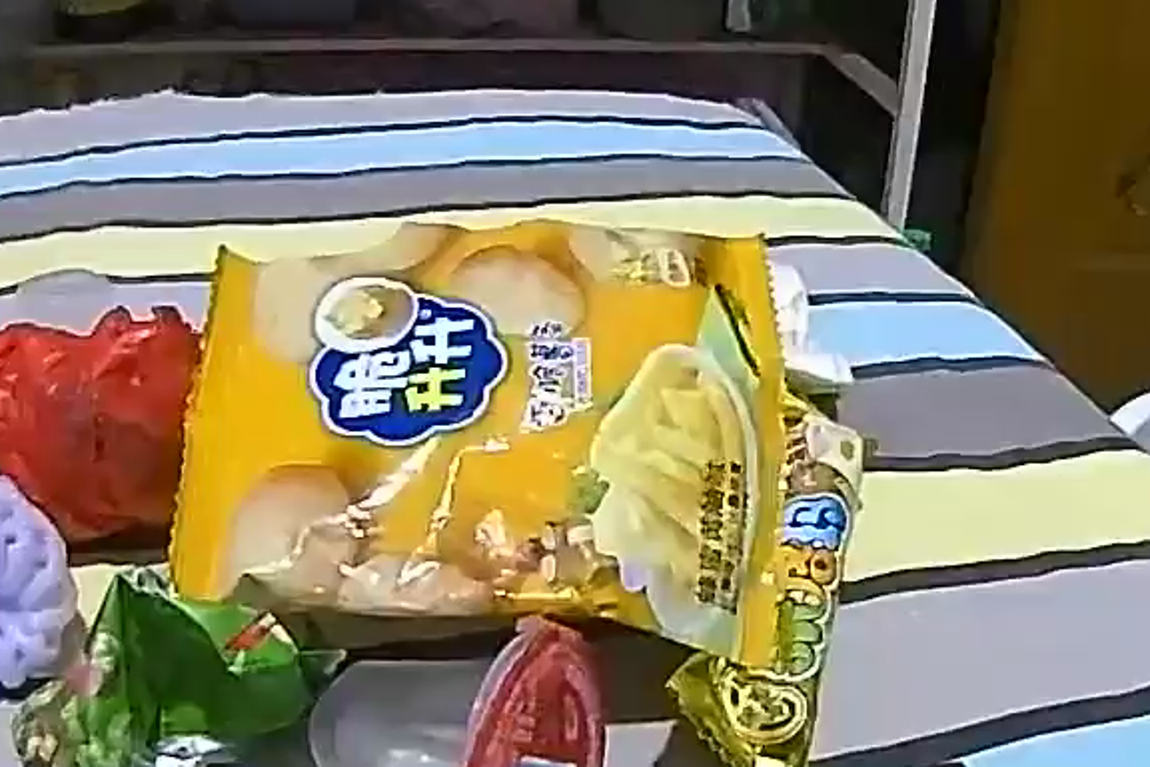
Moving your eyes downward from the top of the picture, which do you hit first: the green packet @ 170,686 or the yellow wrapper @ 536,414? The yellow wrapper
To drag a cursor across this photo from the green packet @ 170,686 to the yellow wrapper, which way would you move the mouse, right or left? Right
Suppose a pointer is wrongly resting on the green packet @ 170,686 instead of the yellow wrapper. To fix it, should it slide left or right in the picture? Right
